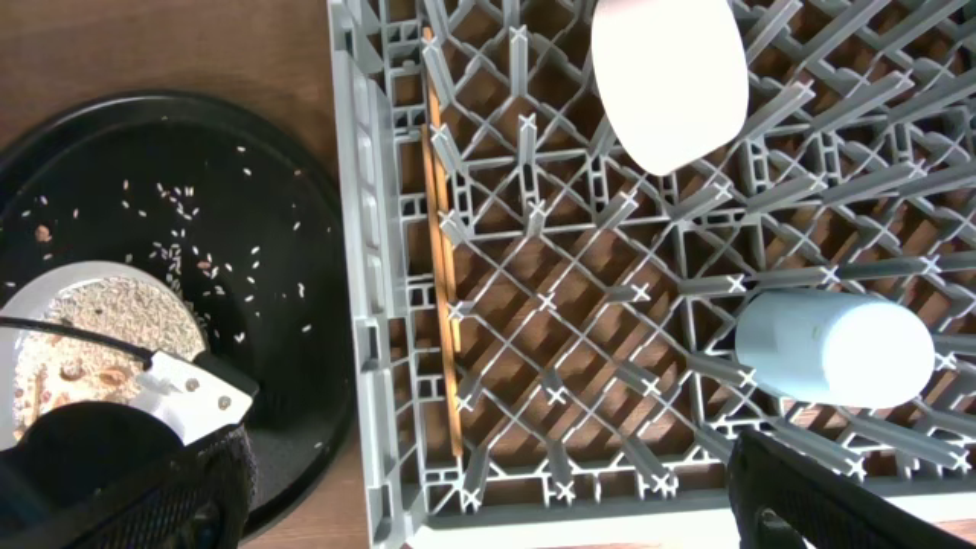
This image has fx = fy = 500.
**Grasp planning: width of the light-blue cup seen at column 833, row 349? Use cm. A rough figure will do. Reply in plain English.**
A gripper closing on the light-blue cup seen at column 833, row 349 needs an opening of about 6 cm.

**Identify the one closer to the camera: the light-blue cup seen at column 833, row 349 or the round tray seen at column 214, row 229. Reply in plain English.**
Comparing the light-blue cup seen at column 833, row 349 and the round tray seen at column 214, row 229, the smaller distance from the camera belongs to the light-blue cup.

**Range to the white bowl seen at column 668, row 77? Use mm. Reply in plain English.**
The estimated depth of the white bowl seen at column 668, row 77 from the camera is 272 mm.

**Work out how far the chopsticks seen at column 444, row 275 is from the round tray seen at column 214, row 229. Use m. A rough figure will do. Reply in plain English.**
From the chopsticks seen at column 444, row 275 to the round tray seen at column 214, row 229 it is 0.19 m.

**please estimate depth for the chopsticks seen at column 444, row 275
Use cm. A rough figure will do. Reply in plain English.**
Seen from the camera, the chopsticks seen at column 444, row 275 lies at a depth of 37 cm.

